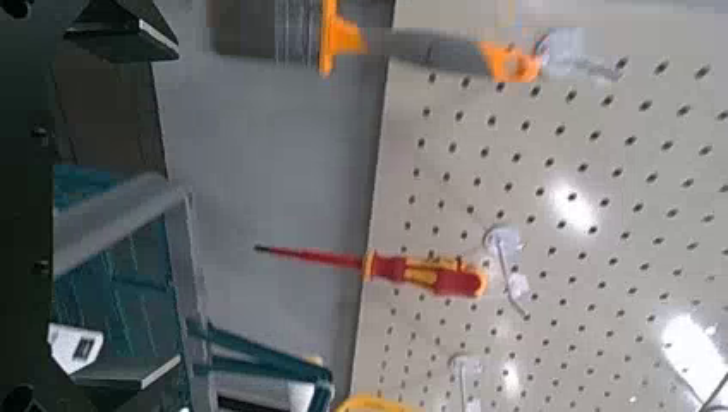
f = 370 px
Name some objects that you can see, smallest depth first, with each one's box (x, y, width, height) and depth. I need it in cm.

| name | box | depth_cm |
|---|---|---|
| yellow plastic object | [481, 41, 60, 41] | 24.0 |
| yellow plastic object | [319, 0, 47, 77] | 24.5 |
| orange and gray paintbrush | [211, 0, 330, 82] | 25.0 |
| red and yellow screwdriver | [254, 245, 234, 52] | 30.2 |
| teal metal frame | [187, 319, 146, 93] | 30.9 |
| white pegboard | [352, 0, 376, 412] | 33.4 |

